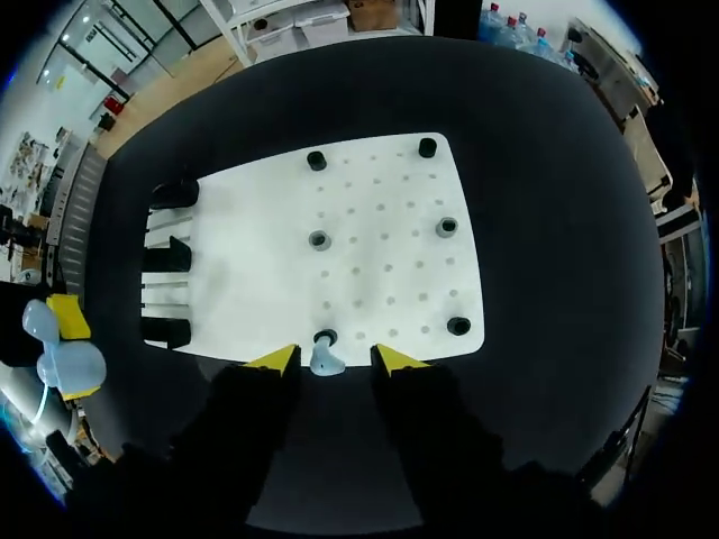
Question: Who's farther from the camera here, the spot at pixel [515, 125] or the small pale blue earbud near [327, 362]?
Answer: spot at pixel [515, 125]

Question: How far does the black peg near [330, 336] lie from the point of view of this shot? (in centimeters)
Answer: 13.5

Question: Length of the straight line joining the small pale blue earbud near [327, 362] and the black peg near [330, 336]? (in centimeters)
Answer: 2.6

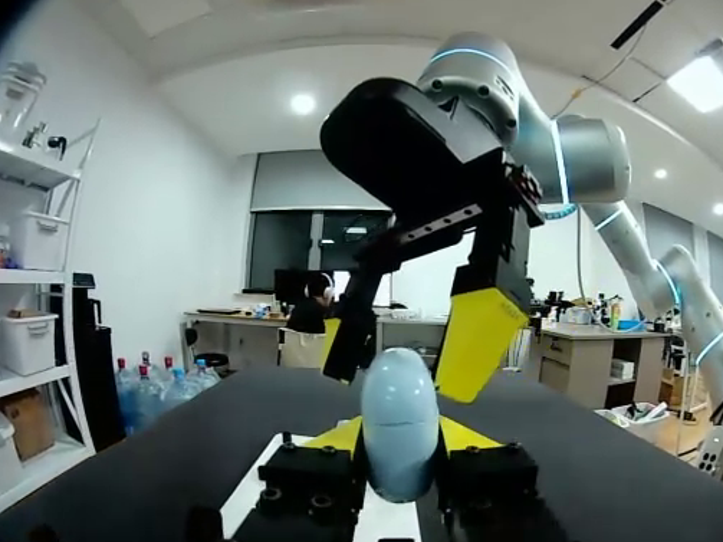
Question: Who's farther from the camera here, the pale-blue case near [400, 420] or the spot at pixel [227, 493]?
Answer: spot at pixel [227, 493]

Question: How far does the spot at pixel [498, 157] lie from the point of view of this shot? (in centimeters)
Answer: 12.0

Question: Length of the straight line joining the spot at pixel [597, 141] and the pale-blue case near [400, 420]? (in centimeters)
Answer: 28.8

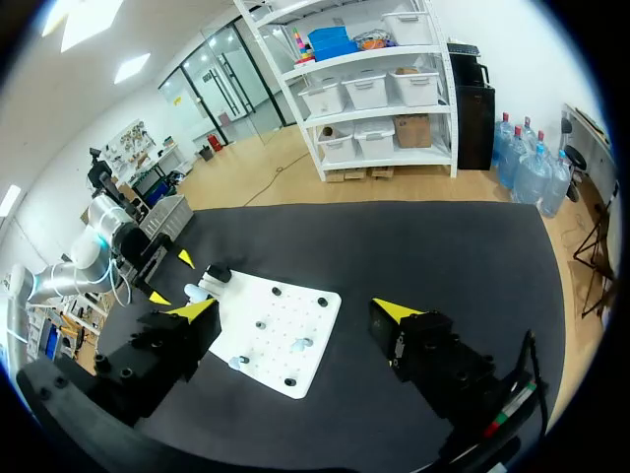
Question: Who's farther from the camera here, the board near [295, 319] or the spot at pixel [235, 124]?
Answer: spot at pixel [235, 124]

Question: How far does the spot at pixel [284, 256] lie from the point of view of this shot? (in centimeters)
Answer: 37.4

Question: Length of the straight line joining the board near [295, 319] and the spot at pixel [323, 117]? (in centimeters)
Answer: 141.6

